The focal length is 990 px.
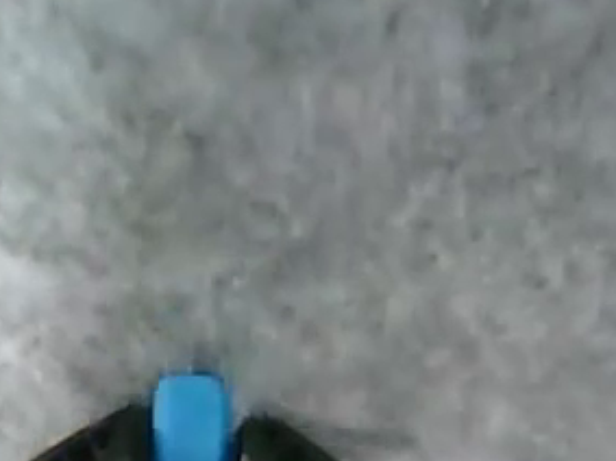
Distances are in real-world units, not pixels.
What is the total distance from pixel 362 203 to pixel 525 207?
0.69 inches

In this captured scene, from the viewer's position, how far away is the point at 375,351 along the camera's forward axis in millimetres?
118

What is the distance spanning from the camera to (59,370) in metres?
0.12

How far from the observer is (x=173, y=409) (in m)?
0.12

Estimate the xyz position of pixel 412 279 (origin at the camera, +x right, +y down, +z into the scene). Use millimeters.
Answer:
(12, 6, 114)

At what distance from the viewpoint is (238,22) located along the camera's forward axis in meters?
0.10

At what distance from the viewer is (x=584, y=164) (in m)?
0.11

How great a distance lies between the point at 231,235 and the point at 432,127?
2.5cm

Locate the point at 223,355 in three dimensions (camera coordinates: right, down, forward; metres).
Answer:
(-0.010, 0.015, 0.118)

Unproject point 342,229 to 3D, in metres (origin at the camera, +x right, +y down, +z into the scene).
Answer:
(0.004, 0.000, 0.112)

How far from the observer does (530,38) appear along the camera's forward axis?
4.05 inches

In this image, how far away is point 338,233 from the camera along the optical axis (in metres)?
0.11

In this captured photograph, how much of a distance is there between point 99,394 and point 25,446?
0.041 feet

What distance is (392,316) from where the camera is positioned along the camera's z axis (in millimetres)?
116

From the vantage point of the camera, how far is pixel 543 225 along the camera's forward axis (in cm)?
11.2

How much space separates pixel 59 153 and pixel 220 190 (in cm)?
1.8

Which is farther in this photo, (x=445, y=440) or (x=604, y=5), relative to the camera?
(x=445, y=440)

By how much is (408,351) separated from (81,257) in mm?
40
